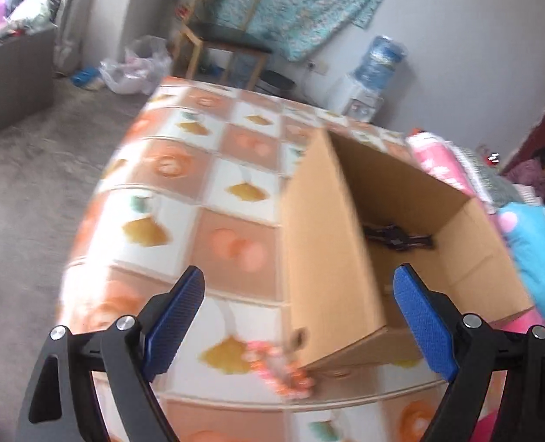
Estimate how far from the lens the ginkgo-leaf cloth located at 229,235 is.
26.4 centimeters
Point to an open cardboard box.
329,251
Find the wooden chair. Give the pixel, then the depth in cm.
224,35, 100.1 centimeters
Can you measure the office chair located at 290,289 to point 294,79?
I don't see the office chair anywhere in the frame.
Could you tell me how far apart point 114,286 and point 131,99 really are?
125.1 centimeters
